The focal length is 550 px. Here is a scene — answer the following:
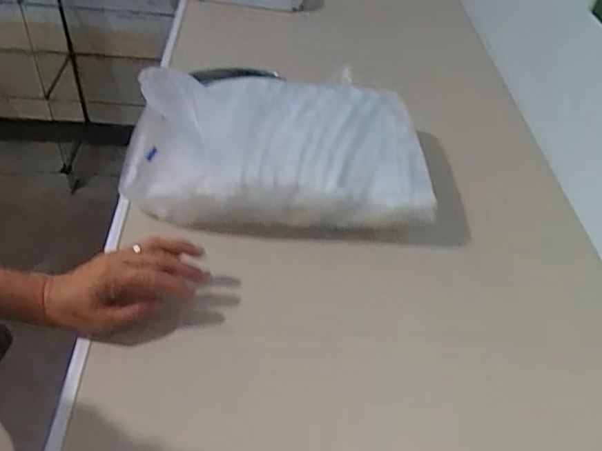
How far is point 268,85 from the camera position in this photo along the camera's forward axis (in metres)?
0.693

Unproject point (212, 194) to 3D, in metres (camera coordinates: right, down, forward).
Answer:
(-0.100, -0.035, 0.615)

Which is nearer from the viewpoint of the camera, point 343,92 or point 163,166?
point 163,166

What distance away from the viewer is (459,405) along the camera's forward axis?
559 millimetres

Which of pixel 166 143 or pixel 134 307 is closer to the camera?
pixel 134 307

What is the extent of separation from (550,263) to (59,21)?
5.339 ft

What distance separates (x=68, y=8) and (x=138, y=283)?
1434mm

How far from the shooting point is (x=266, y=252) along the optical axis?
64.4 centimetres

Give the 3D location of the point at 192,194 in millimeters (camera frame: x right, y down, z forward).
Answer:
(-122, -35, 614)

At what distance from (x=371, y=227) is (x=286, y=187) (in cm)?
12.0

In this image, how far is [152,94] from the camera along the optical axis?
0.661m

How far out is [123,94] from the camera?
177.7 cm

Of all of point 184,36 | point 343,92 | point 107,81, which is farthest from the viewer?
point 107,81

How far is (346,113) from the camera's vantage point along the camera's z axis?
69.8cm

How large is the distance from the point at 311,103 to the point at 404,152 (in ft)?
0.434

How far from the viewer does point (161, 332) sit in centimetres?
52.8

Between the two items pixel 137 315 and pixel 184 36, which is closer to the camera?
pixel 137 315

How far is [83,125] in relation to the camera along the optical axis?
2.133m

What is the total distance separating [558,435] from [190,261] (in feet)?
1.335

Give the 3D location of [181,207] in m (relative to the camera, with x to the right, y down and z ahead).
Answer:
(-0.138, -0.020, 0.630)

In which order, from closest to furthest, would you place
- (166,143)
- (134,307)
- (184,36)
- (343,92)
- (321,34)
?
(134,307)
(166,143)
(343,92)
(321,34)
(184,36)

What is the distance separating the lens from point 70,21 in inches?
66.29

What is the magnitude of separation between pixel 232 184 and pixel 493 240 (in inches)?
13.40
